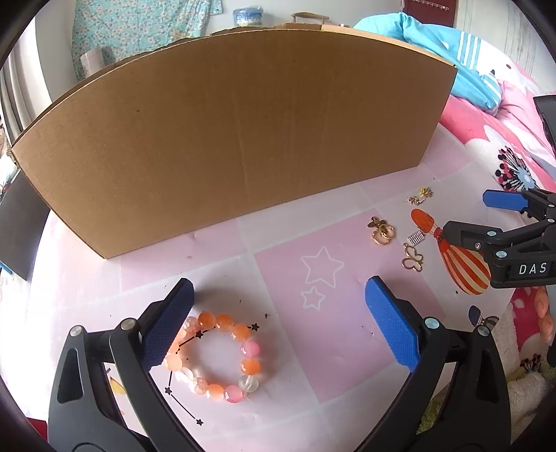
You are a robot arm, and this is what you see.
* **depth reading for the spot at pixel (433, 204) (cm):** 15.1
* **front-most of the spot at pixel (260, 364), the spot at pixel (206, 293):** spot at pixel (260, 364)
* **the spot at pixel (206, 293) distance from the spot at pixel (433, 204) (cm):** 18.7
